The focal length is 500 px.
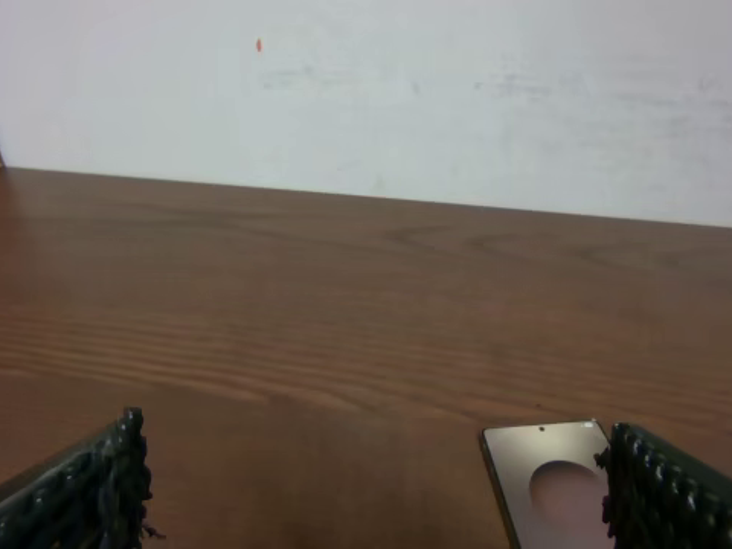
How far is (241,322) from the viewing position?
0.40 m

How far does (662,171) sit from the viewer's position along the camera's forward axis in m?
0.57

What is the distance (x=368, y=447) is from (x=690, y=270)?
0.41m

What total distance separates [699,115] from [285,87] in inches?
18.55

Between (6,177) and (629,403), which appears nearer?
(629,403)

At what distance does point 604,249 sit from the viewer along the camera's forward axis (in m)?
0.53

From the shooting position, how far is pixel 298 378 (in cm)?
34.9

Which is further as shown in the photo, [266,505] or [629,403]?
[629,403]

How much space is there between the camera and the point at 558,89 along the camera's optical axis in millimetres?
542

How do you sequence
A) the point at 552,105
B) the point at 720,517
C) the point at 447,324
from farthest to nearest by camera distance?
the point at 552,105 > the point at 447,324 > the point at 720,517

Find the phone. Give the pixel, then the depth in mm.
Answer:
(546,481), 274 mm

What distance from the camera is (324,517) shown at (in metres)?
0.26

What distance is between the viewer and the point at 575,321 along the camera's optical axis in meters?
0.42

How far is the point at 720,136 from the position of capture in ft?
1.79

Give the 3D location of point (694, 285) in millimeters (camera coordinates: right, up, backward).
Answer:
(327, -11, -474)

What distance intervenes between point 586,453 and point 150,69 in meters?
0.60

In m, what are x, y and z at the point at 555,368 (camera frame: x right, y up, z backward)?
(0.143, -0.071, -0.365)

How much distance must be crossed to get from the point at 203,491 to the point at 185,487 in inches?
0.44
